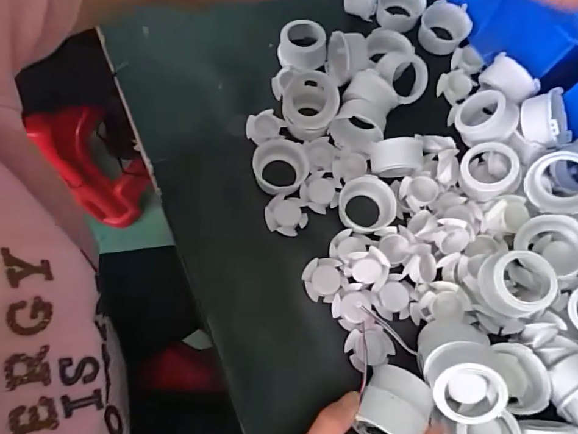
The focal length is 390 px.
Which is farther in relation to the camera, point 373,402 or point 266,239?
point 266,239

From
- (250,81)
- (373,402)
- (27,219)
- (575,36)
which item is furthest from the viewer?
(250,81)

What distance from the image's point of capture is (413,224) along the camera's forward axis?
0.376 meters

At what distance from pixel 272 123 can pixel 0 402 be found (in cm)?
31.4

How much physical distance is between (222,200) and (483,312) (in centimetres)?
28.1

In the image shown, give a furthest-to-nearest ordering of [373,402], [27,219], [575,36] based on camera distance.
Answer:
[575,36]
[373,402]
[27,219]

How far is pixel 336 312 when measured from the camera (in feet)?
1.160

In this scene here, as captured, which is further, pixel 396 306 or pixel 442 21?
pixel 442 21

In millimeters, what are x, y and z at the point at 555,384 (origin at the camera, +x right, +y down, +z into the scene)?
(212, 133, 309)

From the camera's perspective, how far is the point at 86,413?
237 mm

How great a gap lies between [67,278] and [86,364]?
56 mm

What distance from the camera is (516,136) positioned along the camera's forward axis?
0.367 m

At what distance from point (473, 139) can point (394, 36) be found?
0.149 meters

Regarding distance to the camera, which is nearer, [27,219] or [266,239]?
[27,219]

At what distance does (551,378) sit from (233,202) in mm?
334

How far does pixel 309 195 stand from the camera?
1.273ft

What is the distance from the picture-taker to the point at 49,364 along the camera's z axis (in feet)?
0.749

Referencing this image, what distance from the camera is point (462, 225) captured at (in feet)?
1.140

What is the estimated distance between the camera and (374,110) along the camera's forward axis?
384 mm

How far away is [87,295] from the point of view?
10.21 inches

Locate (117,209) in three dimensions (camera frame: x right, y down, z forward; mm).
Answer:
(-461, -21, 1052)

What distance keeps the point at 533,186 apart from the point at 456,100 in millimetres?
130

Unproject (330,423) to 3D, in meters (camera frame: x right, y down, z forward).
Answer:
(0.030, 0.149, 0.282)
